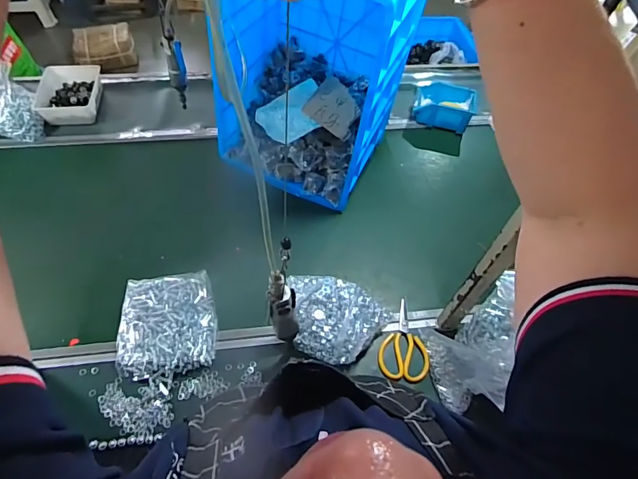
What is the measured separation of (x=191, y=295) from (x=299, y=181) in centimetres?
40.5

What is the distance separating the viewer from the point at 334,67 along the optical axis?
1.11m

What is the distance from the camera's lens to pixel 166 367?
83.0 cm

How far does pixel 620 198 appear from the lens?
0.776ft

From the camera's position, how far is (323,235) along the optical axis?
44.01 inches

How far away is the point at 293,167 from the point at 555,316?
0.90 m

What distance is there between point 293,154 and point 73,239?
674 millimetres

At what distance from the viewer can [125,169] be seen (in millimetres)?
1217

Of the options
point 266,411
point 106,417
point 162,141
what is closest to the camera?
point 266,411

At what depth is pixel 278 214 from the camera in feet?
3.70

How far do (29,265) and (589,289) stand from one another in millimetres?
1261

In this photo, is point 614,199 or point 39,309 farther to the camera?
point 39,309

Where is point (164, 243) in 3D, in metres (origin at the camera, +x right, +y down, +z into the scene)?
(-0.467, 0.011, 1.243)

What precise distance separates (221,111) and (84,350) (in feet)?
2.08

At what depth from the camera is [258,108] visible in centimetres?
107.4

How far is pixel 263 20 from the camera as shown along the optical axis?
3.332ft

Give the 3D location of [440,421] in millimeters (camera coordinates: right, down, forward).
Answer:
(92, 138, 316)

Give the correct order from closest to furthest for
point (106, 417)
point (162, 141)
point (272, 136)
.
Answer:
point (106, 417) → point (272, 136) → point (162, 141)

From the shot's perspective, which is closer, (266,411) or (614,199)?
(614,199)

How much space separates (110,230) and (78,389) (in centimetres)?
54.3

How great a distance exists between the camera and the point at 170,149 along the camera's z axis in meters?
1.23

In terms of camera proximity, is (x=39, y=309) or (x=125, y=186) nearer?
(x=39, y=309)

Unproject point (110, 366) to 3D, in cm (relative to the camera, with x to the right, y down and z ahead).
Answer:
(-43.8, 26.7, 86.2)
